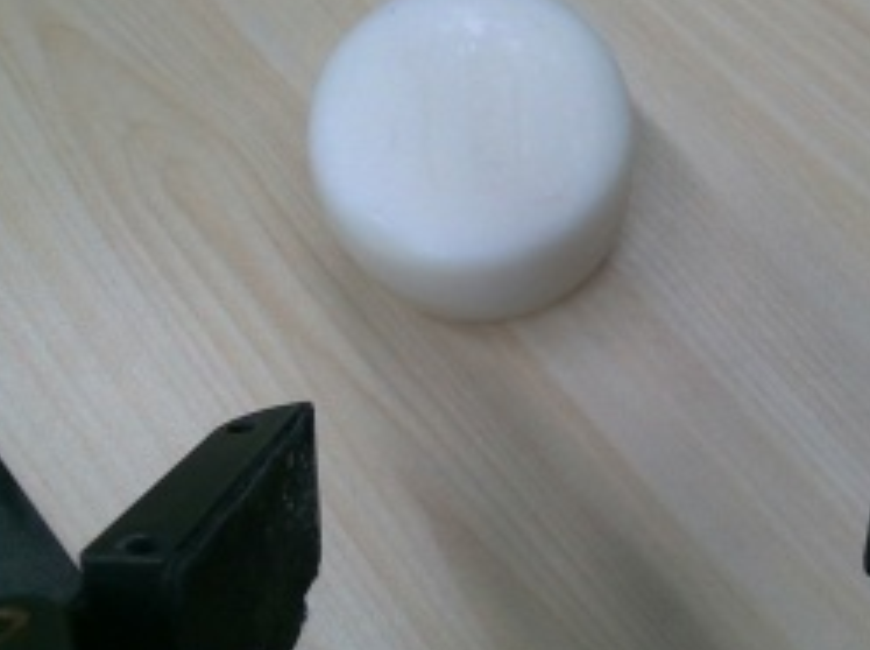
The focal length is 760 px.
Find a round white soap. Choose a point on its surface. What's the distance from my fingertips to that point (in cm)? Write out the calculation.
Where the fingertips would meet: pixel (579, 435), depth ≈ 11.2 cm
Round white soap: pixel (473, 141), depth ≈ 14.3 cm
Forward = object depth - fingertip depth = 14.3 - 11.2 = 3.1 cm
Right of the fingertips ≈ -1.7 cm
Down from the fingertips ≈ -5.3 cm
Distance = √(forward² + right² + down²) = √(3.1² + (-1.7)² + (-5.3)²) = 6.4 cm
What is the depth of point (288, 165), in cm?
18.1
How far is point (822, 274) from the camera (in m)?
0.173
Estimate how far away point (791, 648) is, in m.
0.159
